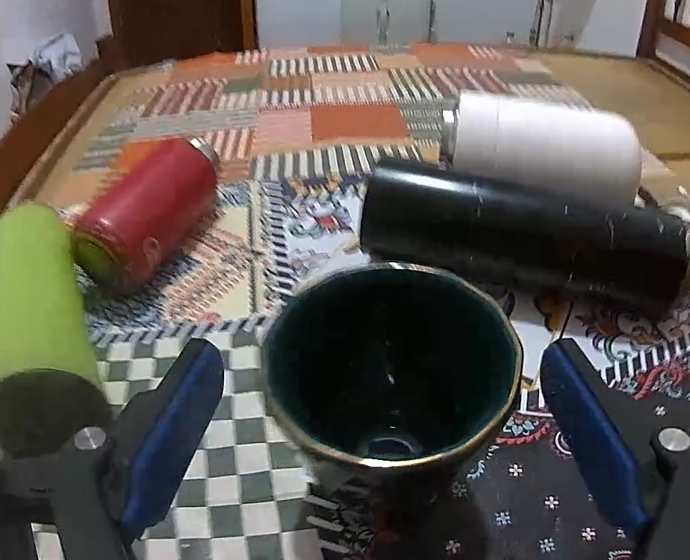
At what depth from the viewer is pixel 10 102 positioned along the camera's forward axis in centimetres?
138.9

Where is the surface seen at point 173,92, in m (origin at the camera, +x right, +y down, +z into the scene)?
(-0.431, -0.445, 1.008)

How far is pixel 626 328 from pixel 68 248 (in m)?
0.343

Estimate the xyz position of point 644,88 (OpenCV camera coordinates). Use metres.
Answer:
(0.892, -0.552, 1.072)

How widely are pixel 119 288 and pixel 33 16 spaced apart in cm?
210.5

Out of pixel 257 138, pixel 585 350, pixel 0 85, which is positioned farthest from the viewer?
pixel 0 85

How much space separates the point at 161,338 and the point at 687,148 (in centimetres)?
108.0

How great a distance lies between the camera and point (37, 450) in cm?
16.8

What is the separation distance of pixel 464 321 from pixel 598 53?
166.7 cm

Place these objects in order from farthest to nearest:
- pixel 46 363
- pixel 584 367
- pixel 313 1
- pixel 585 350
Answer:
1. pixel 313 1
2. pixel 585 350
3. pixel 46 363
4. pixel 584 367

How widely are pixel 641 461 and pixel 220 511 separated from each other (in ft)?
0.535

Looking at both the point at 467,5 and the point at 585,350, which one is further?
the point at 467,5

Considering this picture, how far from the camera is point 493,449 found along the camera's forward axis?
188 mm

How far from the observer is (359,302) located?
0.154 metres

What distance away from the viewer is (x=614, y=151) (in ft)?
0.808

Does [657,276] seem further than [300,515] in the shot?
Yes

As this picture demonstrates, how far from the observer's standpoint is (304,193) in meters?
0.350

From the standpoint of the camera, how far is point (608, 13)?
148.0 centimetres

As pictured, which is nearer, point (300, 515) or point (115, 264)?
point (300, 515)

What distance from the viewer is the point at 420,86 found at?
0.981m

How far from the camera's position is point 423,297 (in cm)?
15.1

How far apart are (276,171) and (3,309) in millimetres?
578

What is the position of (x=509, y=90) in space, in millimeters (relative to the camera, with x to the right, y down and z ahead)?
(392, -448, 982)
